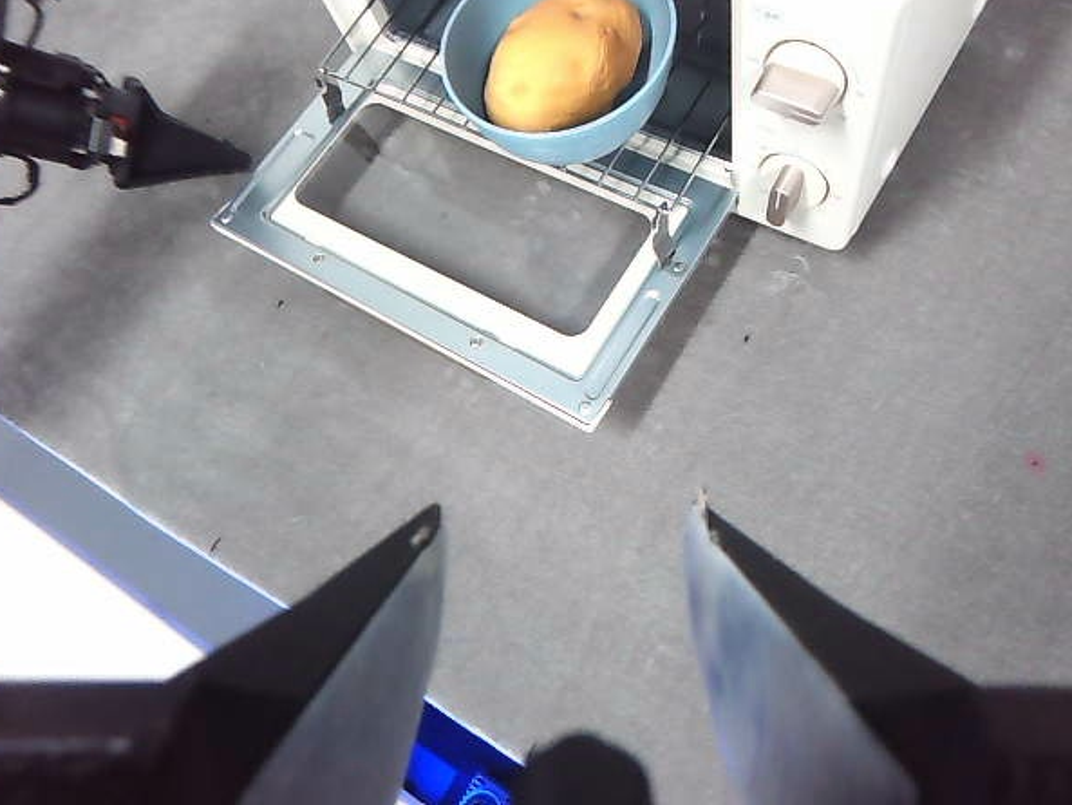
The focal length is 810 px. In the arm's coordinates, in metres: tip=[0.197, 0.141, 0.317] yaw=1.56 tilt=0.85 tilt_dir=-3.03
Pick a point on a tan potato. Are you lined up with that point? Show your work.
Tan potato: at (568, 58)
Spot straight below the gripper: (646, 702)
Offset right in the picture: about -0.022 m
Offset up in the picture: about 0.286 m
Picture right, in the arm's axes = (cos(yaw), sin(yaw)) = (cos(1.56), sin(1.56)) = (0.011, 1.000)
Picture up, in the arm's axes = (-sin(yaw), cos(yaw)) = (-1.000, 0.011)
Move = offset right * picture right + offset up * picture up = -0.022 * (0.011, 1.000) + 0.286 * (-1.000, 0.011) = (-0.286, -0.019) m
New position = tip + move = (0.197, 0.141) + (-0.286, -0.019) = (-0.089, 0.122) m
Distance to move = sqrt((-0.286)^2 + (-0.019)^2) = 0.287 m
Lined up (within 0.02 m)? 0.287 >= 0.02, so no
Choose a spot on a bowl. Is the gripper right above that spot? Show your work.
Bowl: at (548, 147)
Spot straight below the gripper: (646, 702)
Offset right in the picture: about -0.034 m
Offset up in the picture: about 0.244 m
Picture right, in the arm's axes = (cos(yaw), sin(yaw)) = (cos(1.56), sin(1.56)) = (0.011, 1.000)
Picture up, in the arm's axes = (-sin(yaw), cos(yaw)) = (-1.000, 0.011)
Move = offset right * picture right + offset up * picture up = -0.034 * (0.011, 1.000) + 0.244 * (-1.000, 0.011) = (-0.244, -0.031) m
New position = tip + move = (0.197, 0.141) + (-0.244, -0.031) = (-0.047, 0.110) m
Distance to move = sqrt((-0.244)^2 + (-0.031)^2) = 0.246 m
Lined up (within 0.02 m)? 0.246 >= 0.02, so no
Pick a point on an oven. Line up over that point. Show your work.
Oven: at (877, 62)
Spot straight below the gripper: (646, 702)
Offset right in the picture: about 0.108 m
Offset up in the picture: about 0.219 m
Picture right, in the arm's axes = (cos(yaw), sin(yaw)) = (cos(1.56), sin(1.56)) = (0.011, 1.000)
Picture up, in the arm's axes = (-sin(yaw), cos(yaw)) = (-1.000, 0.011)
Move = offset right * picture right + offset up * picture up = 0.108 * (0.011, 1.000) + 0.219 * (-1.000, 0.011) = (-0.218, 0.110) m
New position = tip + move = (0.197, 0.141) + (-0.218, 0.110) = (-0.021, 0.251) m
Distance to move = sqrt((-0.218)^2 + 0.110^2) = 0.244 m
Lined up already (within 0.02 m)? 0.244 >= 0.02, so no
